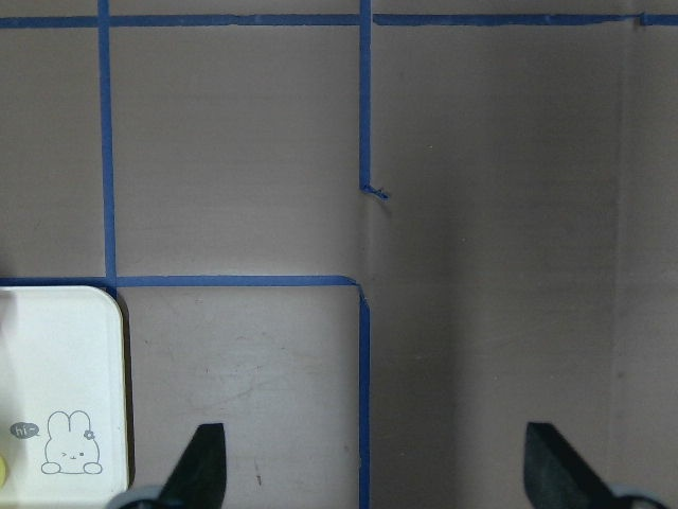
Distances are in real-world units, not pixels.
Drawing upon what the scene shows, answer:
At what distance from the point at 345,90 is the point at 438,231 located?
0.16 meters

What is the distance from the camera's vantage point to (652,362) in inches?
18.54

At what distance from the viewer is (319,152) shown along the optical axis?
0.46 m

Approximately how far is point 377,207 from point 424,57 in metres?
0.14

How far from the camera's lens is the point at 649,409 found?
1.555 feet

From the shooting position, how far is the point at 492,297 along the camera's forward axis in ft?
1.53

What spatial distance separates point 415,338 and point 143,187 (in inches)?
11.54

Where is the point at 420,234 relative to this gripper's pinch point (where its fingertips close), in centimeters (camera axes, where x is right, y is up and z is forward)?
(6.0, 7.6, 30.1)

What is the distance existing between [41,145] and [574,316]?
1.726 feet

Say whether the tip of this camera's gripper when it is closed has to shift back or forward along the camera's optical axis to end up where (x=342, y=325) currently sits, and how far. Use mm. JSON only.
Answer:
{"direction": "forward", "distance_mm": 306}

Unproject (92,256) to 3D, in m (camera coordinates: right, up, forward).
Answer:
(-0.236, -0.002, 0.461)

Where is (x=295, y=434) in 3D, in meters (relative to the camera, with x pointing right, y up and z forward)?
(-0.047, -0.174, 0.473)

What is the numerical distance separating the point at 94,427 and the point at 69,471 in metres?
0.05

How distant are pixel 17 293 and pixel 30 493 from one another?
197 mm

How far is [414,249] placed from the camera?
46.2cm

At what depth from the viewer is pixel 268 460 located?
0.47 metres

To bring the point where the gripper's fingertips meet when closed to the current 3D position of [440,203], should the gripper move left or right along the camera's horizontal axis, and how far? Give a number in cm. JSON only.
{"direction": "right", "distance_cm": 7.9}

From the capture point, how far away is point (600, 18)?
0.45 m

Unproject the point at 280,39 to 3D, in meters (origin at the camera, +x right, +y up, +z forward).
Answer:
(-0.058, 0.196, 0.449)

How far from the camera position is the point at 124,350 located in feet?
1.53

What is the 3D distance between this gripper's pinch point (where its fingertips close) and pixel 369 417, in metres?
0.33

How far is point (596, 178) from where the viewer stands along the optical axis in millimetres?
459
